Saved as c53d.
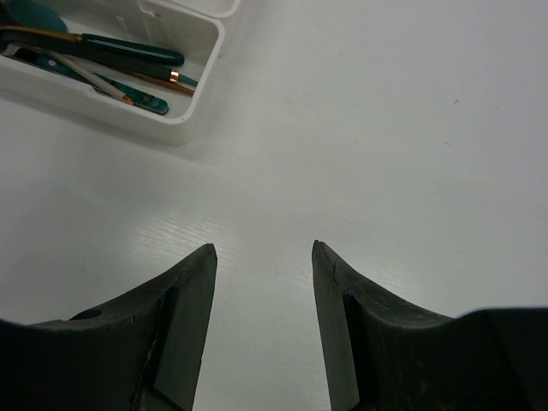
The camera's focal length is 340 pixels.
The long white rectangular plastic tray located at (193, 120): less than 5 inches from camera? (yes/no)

No

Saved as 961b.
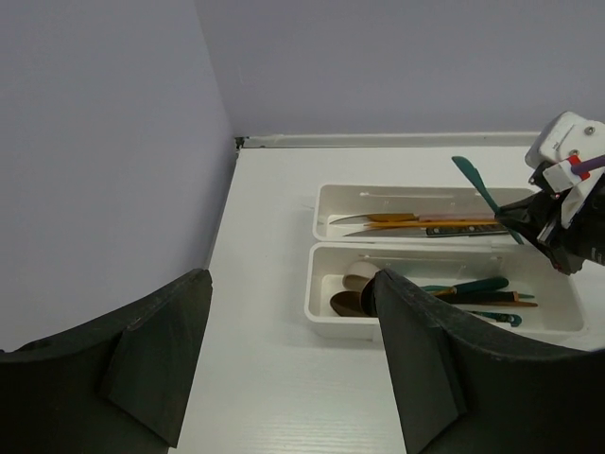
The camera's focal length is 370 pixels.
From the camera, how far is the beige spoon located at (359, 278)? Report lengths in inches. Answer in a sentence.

The camera sees the beige spoon located at (359, 278) at a depth of 16.1 inches.

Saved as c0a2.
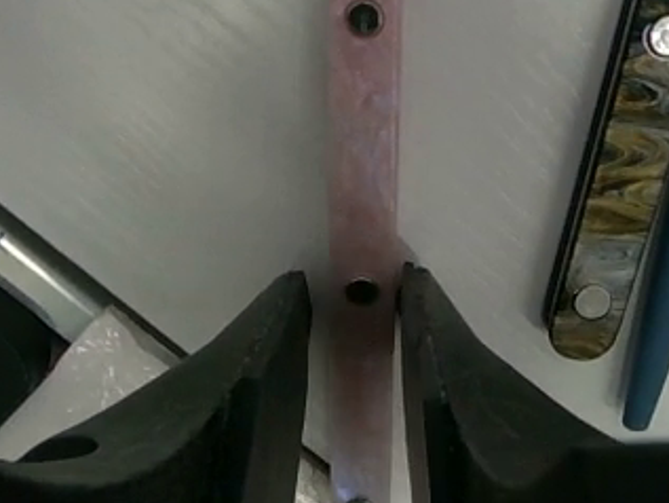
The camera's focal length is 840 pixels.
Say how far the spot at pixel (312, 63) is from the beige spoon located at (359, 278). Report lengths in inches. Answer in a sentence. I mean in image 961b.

The distance of the spot at pixel (312, 63) from the beige spoon located at (359, 278) is about 13.7 inches.

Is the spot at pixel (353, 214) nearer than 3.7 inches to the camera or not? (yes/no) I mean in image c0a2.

No

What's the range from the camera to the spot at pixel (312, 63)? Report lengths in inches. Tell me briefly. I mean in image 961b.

The depth of the spot at pixel (312, 63) is 22.2 inches.

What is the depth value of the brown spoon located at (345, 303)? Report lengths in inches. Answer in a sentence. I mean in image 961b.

The distance between the camera and the brown spoon located at (345, 303) comes out to 16.0 inches.

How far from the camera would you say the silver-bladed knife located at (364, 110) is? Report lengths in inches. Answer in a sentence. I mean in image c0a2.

The estimated depth of the silver-bladed knife located at (364, 110) from the camera is 5.3 inches.

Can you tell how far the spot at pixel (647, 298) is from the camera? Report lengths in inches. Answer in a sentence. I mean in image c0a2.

From where the picture was taken, the spot at pixel (647, 298) is about 5.7 inches away.

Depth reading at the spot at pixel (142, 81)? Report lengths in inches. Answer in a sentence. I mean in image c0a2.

The distance between the camera and the spot at pixel (142, 81) comes out to 5.5 inches.

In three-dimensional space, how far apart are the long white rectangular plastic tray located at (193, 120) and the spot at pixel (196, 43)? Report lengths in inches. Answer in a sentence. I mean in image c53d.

A string stretched from the long white rectangular plastic tray located at (193, 120) to the spot at pixel (196, 43) would measure 3.3 inches.

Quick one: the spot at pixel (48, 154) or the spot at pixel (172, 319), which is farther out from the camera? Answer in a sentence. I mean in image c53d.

Comparing the spot at pixel (48, 154) and the spot at pixel (172, 319), the more distant object is the spot at pixel (48, 154).

